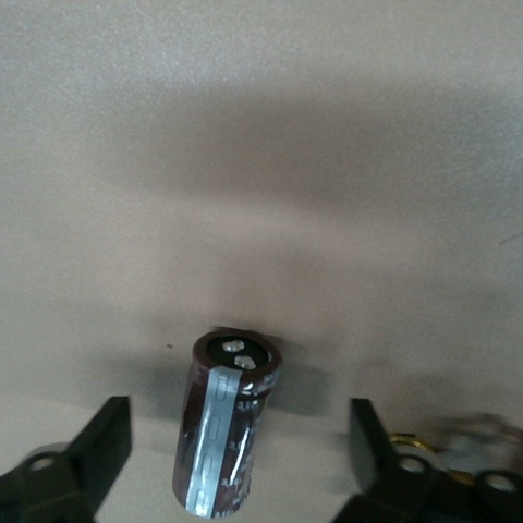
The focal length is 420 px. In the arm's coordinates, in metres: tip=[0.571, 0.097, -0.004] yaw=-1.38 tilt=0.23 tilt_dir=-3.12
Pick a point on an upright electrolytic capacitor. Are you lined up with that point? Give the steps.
Upright electrolytic capacitor: pixel (224, 422)
Going straight down, the gripper lands at: (239, 425)
Error right in the picture ~ -0.001 m
Error up in the picture ~ 0.020 m
Picture right, in the arm's axes = (cos(yaw), sin(yaw)) = (cos(-1.38), sin(-1.38)) = (0.190, -0.982)
Picture up, in the arm's axes = (-sin(yaw), cos(yaw)) = (0.982, 0.190)
Move = error right * picture right + error up * picture up = -0.001 * (0.190, -0.982) + 0.020 * (0.982, 0.190) = (0.019, 0.005) m
Target = tip + move = (0.571, 0.097) + (0.019, 0.005) = (0.590, 0.102) m
Length of the move = sqrt(0.019**2 + 0.005**2) = 0.01965 m
Lined up (within 0.02 m)? 0.01965 < 0.02, so yes
